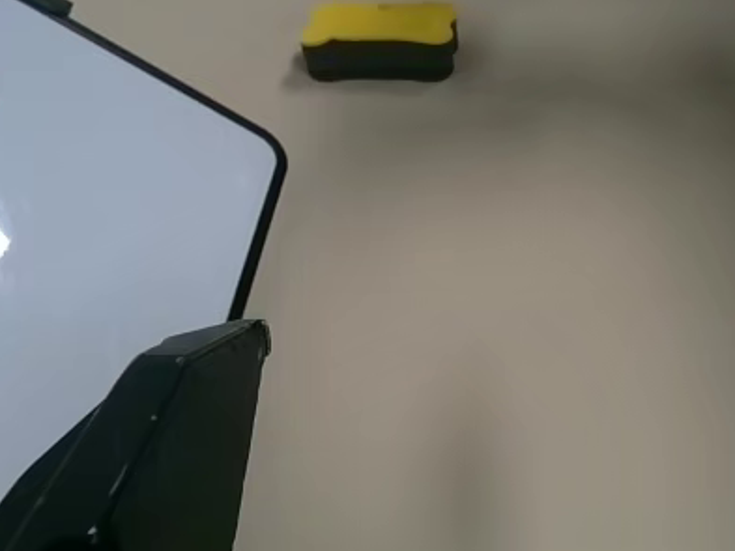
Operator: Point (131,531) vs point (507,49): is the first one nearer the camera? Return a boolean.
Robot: True
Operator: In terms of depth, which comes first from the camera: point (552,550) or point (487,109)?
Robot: Point (552,550)
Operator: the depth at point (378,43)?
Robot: 31.6 cm
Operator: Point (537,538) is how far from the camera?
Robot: 20.0 cm
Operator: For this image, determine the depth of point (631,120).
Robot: 30.2 cm
